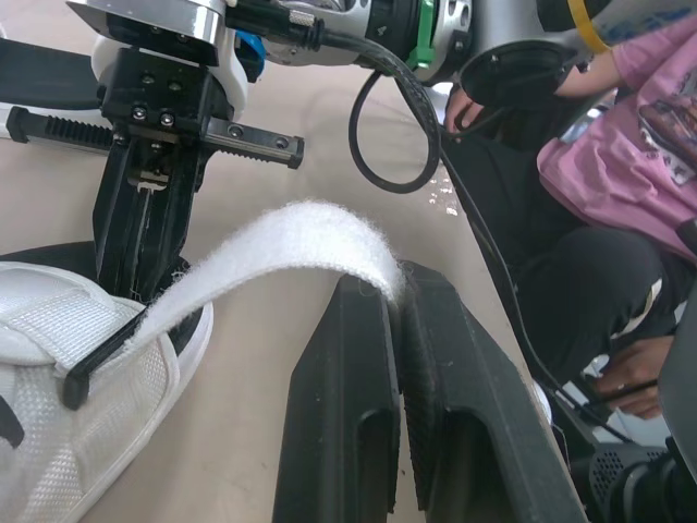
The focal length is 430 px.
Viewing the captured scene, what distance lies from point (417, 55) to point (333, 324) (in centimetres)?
22.6

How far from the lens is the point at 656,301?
2.207 feet

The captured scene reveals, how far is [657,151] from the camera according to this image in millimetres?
809

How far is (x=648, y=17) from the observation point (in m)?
0.23

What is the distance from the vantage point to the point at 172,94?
163mm

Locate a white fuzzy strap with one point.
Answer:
(272, 242)

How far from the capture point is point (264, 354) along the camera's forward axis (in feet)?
0.60

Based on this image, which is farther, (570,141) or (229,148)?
(570,141)

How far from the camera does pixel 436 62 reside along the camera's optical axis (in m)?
0.26

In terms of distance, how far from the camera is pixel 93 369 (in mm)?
105

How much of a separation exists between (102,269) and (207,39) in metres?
0.09

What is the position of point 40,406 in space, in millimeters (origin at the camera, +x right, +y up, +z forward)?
(-73, -35, 100)

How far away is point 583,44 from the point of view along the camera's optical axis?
0.808 ft

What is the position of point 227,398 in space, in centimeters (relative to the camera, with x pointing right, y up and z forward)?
(-4.7, -5.3, 16.5)

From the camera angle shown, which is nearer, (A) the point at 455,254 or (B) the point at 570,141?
(A) the point at 455,254

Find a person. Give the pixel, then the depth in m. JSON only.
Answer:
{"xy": [653, 98], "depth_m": 0.819}

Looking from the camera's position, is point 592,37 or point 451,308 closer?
point 451,308

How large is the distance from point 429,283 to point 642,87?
1011mm

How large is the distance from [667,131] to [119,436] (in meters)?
0.99
